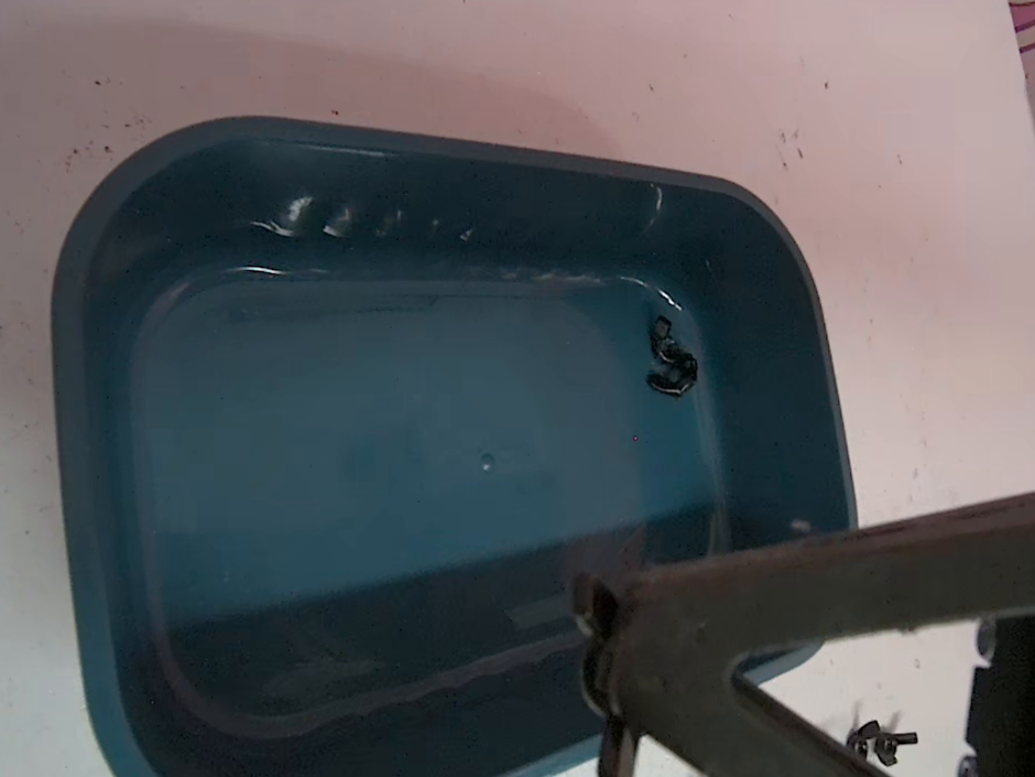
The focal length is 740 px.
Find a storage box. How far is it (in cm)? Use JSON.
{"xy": [83, 448], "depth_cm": 15.4}
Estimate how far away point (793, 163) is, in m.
0.400
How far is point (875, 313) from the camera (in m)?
0.423
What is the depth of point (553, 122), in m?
0.310
